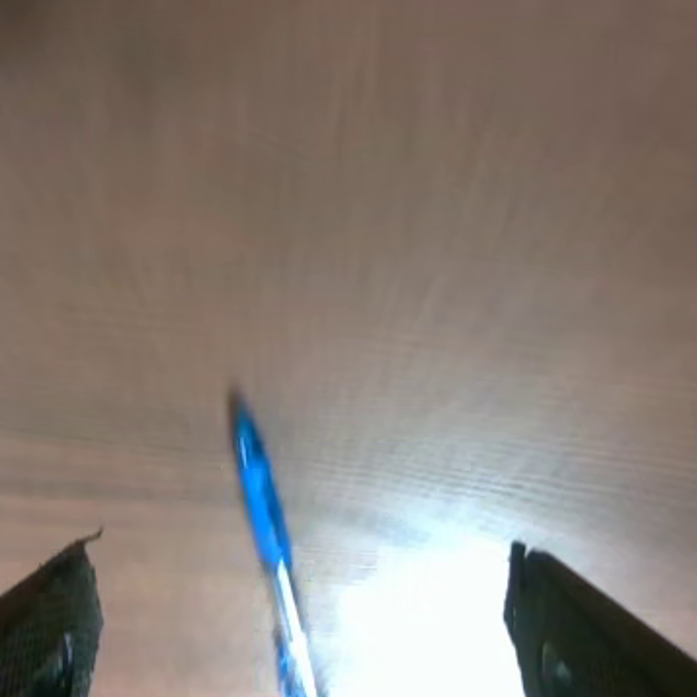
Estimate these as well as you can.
Prompt: How far is the blue-capped marker at [264, 508] displaced sideways from the gripper fingers?
Response: Left: 1.5 cm.

